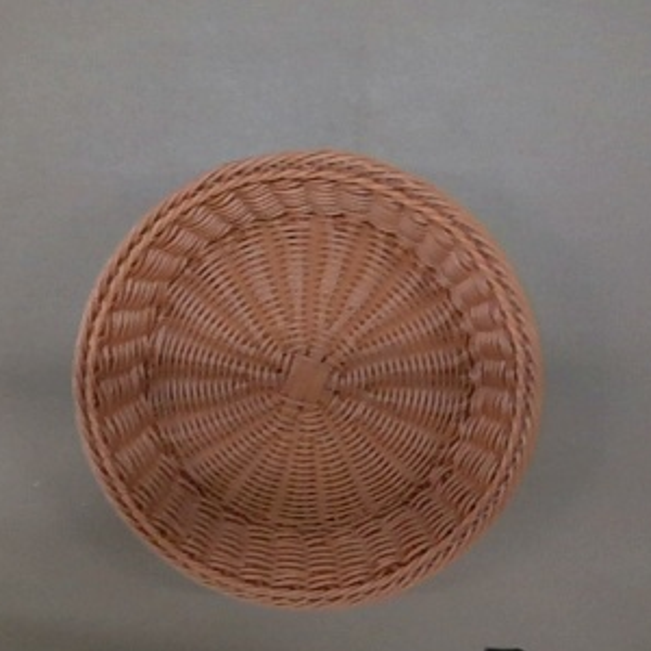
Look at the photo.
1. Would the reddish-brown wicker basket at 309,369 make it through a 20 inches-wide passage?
yes
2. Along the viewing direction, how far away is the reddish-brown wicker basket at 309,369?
56.7 centimetres
